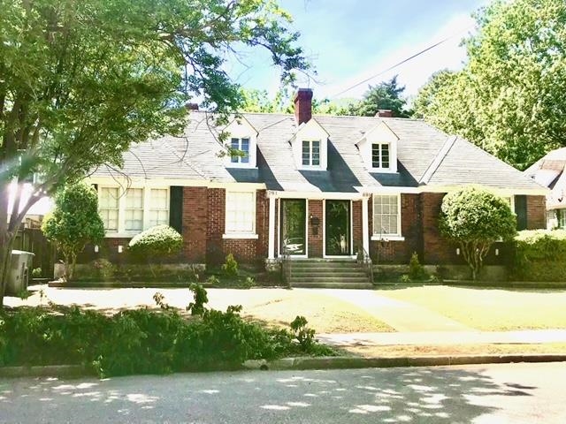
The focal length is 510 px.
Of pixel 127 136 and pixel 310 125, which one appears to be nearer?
pixel 127 136

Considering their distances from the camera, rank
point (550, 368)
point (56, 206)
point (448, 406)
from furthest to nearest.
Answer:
point (56, 206)
point (550, 368)
point (448, 406)

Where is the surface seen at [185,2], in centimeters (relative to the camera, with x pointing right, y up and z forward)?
(-160, 345, 844)

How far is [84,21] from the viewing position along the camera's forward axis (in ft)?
26.0

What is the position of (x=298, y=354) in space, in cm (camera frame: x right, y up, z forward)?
(24, -224, 805)

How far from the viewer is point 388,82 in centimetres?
4841

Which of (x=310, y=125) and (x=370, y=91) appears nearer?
(x=310, y=125)

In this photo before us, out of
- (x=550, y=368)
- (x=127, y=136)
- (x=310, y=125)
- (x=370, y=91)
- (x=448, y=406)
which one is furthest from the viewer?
(x=370, y=91)

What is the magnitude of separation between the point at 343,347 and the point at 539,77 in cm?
3351

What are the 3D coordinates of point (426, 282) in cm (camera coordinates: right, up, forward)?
(544, -266, 1945)

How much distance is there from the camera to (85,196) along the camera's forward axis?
17.2 m

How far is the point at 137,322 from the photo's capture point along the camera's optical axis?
7562 mm

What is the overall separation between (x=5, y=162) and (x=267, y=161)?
13.3m

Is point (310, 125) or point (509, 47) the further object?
point (509, 47)

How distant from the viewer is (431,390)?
248 inches

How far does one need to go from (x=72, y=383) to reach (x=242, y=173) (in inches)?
575

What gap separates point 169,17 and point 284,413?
20.3 feet

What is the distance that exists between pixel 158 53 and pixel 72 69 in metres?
1.85

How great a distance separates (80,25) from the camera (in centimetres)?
785

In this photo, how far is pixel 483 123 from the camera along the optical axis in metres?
38.2

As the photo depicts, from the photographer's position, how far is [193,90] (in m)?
10.4

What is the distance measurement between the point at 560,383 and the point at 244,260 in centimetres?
1421

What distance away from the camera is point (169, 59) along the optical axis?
34.2ft
